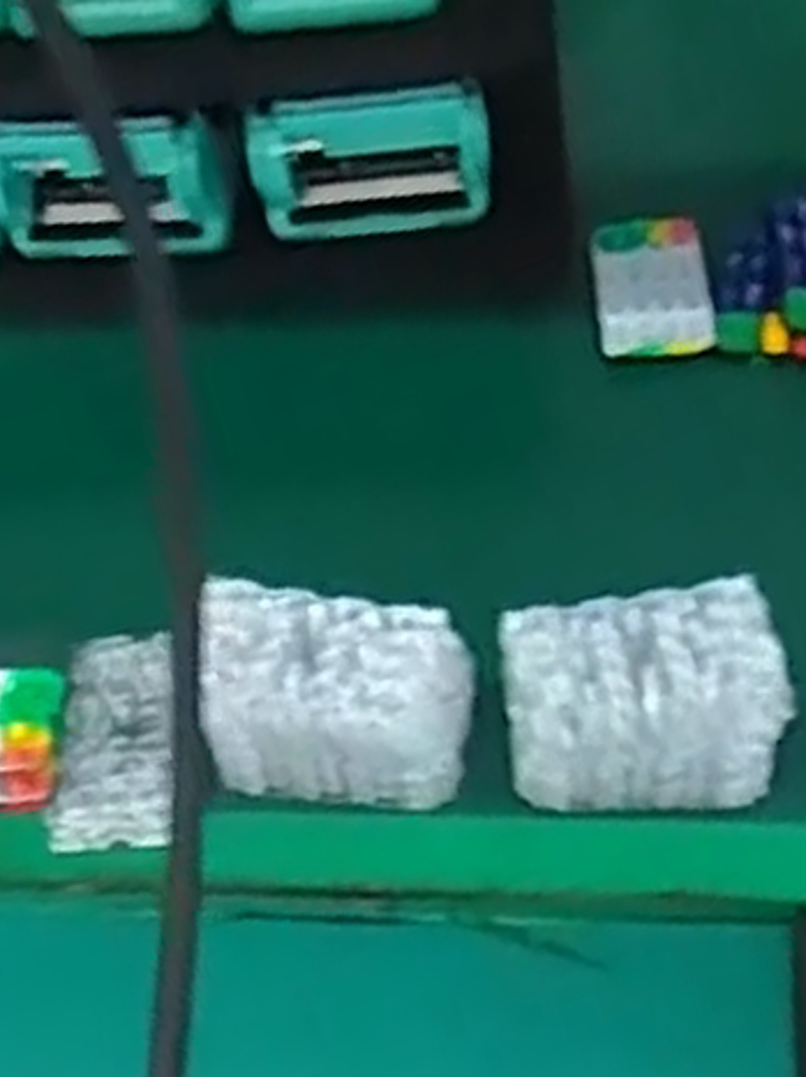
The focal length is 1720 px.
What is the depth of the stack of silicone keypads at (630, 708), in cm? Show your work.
Opposite edges: (503, 690), (794, 690)
True size ≈ 7.6 cm
Size in pixels = 794 - 503 = 291 px
Depth = focal length * true size / size in pixels = 1720 * 7.6 / 291 = 44.9 cm
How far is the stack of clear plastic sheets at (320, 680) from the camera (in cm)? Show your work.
Opposite edges: (200, 694), (474, 694)
True size ≈ 7.3 cm
Size in pixels = 474 - 200 = 274 px
Depth = focal length * true size / size in pixels = 1720 * 7.3 / 274 = 45.8 cm
